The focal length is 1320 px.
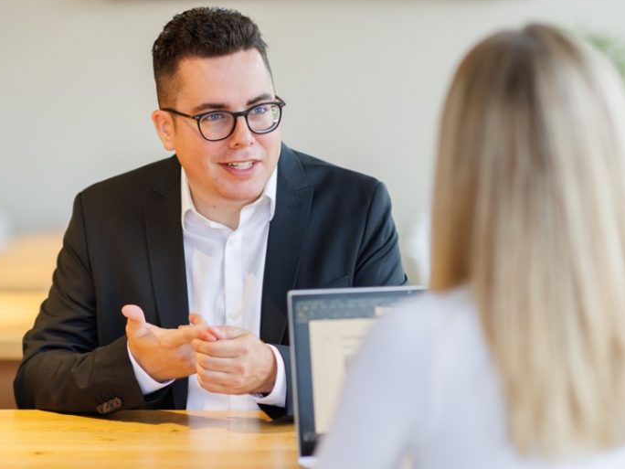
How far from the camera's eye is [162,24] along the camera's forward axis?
7.85m

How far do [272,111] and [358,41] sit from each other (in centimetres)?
534

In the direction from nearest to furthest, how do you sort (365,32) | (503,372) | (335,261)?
(503,372), (335,261), (365,32)

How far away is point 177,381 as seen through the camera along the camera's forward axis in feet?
8.47

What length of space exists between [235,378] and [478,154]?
859 millimetres

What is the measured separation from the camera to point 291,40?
782 centimetres

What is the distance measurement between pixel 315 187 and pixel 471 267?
1213 millimetres

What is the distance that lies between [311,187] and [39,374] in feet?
2.16

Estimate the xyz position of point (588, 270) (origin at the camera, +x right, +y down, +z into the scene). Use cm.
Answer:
(31, 4, 148)

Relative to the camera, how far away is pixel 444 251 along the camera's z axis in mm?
1554

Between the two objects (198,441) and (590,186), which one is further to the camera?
(198,441)

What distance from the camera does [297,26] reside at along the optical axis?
25.6 ft

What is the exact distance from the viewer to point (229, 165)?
8.42 ft

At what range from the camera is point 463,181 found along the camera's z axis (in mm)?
1521

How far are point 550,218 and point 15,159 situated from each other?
22.4 feet

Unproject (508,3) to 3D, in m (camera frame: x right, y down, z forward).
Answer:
(1.16, -1.37, 7.82)

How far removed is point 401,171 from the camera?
790 centimetres

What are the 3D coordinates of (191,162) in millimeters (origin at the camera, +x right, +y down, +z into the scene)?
(-238, -142, 2606)

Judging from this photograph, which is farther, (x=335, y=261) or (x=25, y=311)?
(x=25, y=311)

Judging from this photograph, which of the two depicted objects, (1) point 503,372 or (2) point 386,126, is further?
(2) point 386,126

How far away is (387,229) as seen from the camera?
2695 millimetres

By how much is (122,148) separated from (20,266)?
2.07m

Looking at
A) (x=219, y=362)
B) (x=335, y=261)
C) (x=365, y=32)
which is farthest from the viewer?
(x=365, y=32)
